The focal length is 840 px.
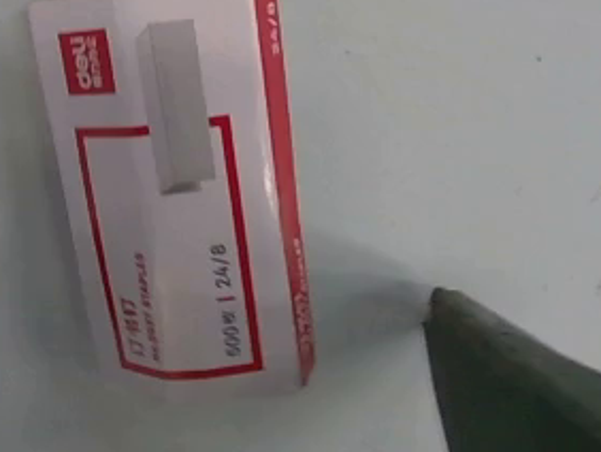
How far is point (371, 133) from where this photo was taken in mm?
153

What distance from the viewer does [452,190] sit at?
158mm

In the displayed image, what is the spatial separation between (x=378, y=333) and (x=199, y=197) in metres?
0.050

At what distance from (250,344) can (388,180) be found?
1.57 inches

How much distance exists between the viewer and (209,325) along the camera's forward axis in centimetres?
14.3

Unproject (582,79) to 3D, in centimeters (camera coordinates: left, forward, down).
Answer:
(-5.0, 15.2, -2.6)

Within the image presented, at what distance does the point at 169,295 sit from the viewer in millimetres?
142

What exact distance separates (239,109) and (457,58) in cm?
4.2

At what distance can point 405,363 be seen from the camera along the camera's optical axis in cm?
17.0

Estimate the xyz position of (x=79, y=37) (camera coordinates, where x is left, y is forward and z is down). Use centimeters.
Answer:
(3.6, 13.2, -3.1)

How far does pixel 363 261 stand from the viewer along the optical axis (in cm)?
16.2

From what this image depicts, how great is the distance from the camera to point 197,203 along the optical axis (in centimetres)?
13.8

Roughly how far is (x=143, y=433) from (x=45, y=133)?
66mm

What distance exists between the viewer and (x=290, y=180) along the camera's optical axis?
14.3cm

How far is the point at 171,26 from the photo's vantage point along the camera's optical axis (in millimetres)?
130

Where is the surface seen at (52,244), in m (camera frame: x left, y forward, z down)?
(0.048, 0.157, 0.004)

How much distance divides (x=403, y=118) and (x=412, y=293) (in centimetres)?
3.5

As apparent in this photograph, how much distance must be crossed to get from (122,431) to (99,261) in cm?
4.5
